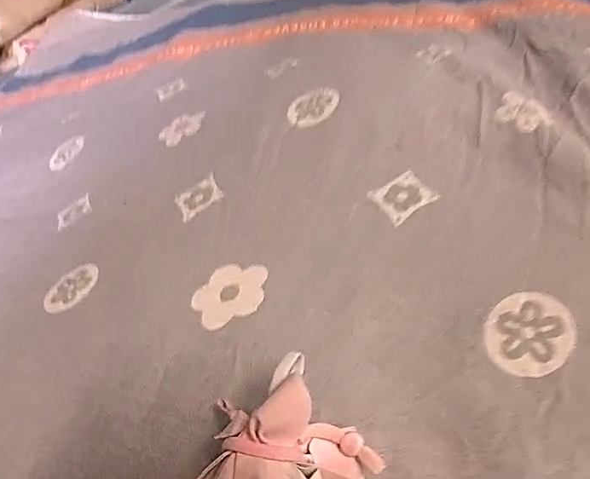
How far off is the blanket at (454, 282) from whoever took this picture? 25.2 centimetres
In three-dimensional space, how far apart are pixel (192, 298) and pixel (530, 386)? 18.9 centimetres
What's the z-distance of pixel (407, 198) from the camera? 31.0 centimetres
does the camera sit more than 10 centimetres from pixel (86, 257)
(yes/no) yes
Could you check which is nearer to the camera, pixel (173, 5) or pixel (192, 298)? pixel (192, 298)
